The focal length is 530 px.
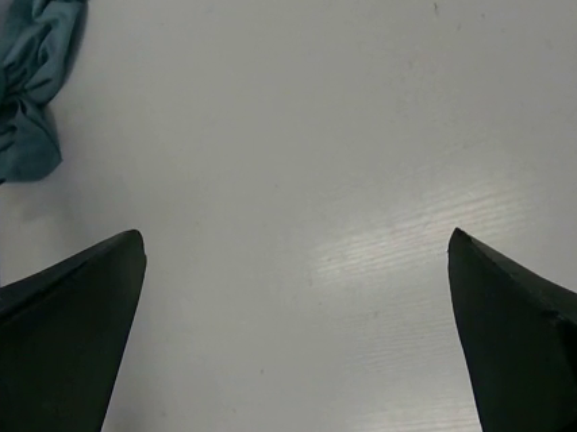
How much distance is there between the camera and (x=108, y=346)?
0.130 metres

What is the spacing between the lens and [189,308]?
611 mm

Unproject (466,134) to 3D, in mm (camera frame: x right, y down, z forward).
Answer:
(142, -65, 413)

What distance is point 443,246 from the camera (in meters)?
0.423

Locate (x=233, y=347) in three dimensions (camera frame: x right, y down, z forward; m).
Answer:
(-0.057, 0.136, 0.566)

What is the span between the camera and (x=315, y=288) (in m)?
0.502

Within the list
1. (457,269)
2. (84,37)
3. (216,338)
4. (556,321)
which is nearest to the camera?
(556,321)

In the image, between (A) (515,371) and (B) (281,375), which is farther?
(B) (281,375)

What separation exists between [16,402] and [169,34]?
632 mm

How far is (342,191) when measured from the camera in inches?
19.17

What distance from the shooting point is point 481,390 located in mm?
121

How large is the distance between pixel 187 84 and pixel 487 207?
38.9cm

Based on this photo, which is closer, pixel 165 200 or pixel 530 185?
pixel 530 185

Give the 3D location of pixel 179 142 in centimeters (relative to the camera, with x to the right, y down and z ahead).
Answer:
(-13.0, -8.9, 63.7)

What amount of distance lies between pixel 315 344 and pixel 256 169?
18.7cm

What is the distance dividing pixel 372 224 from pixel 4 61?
2.249 ft

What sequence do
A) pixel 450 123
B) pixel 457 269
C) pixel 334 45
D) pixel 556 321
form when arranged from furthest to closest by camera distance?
pixel 334 45 → pixel 450 123 → pixel 457 269 → pixel 556 321

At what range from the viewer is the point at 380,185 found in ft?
1.514

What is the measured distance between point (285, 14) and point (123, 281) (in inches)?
18.16

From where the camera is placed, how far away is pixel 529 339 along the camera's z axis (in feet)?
0.304

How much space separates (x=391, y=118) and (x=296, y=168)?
0.111 metres

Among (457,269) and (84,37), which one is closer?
(457,269)

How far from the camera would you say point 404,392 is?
1.450ft
